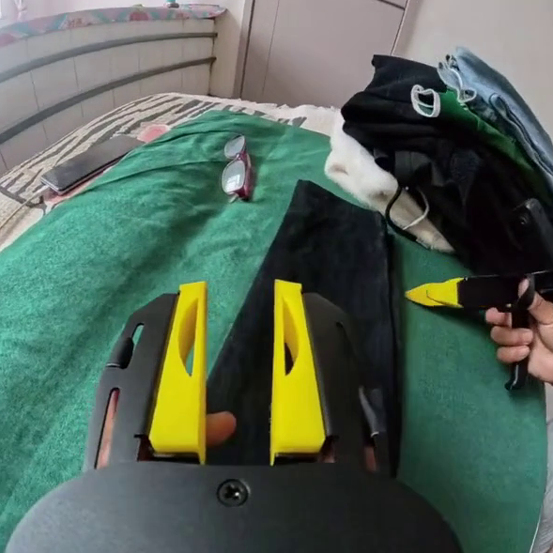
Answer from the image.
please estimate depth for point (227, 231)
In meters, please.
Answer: 0.301
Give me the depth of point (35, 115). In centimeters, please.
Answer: 63.6
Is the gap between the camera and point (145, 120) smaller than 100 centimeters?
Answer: yep
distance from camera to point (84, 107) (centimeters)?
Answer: 86.3
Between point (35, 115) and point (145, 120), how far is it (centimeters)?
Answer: 74.6
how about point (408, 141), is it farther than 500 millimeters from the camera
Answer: nope
